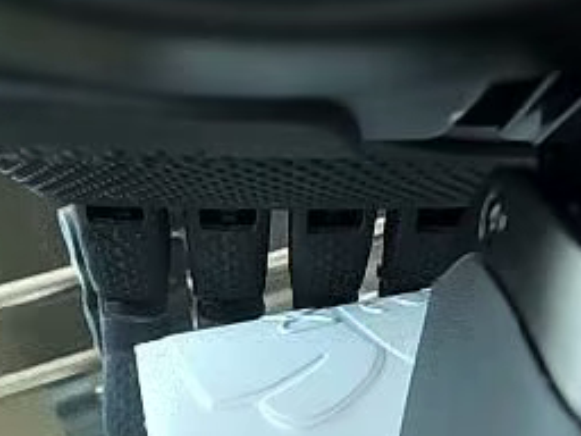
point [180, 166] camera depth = 8.1 centimetres.
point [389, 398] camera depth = 8.8 centimetres.
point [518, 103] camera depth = 6.9 centimetres.
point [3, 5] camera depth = 5.1 centimetres.
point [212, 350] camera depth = 9.7 centimetres.
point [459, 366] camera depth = 7.5 centimetres.
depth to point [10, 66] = 5.5 centimetres.
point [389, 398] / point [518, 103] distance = 4.1 centimetres.
